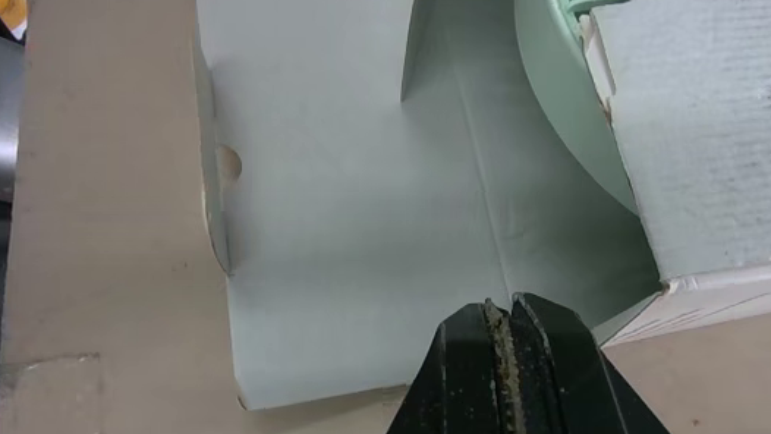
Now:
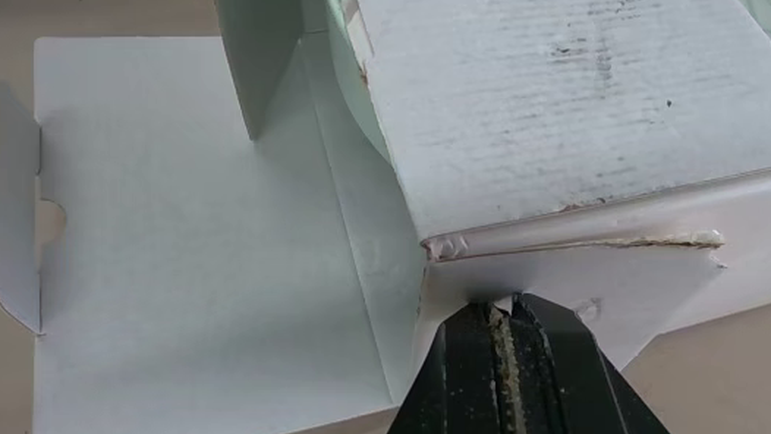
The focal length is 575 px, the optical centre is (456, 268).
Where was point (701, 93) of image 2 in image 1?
out of view
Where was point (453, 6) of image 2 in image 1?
[682, 38]
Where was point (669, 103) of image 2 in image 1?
out of view
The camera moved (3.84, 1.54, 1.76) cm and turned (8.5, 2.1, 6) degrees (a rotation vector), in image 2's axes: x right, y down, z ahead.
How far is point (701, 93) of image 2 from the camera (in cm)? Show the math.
Same point in image 1: out of view, so can't triangulate
Depth ≈ 10.4 cm
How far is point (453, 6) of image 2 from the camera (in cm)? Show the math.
Same point in image 1: (682, 38)
Lens distortion: small
With the camera's turn undone = (682, 38) rotated by (-8.5, -2.1, -6) degrees = (629, 115)
Parallax in x = 629 − 453 = 176 px
Pixels from centre = 629 − 456 = 173 px
Depth = (focal length × move right − pixels from centre × move ahead) / parallax = (575 × 3.84 − 173 × 1.76) / 176 = (2208 − 304.48) / 176 = 1903.52 / 176 = 10.8 cm
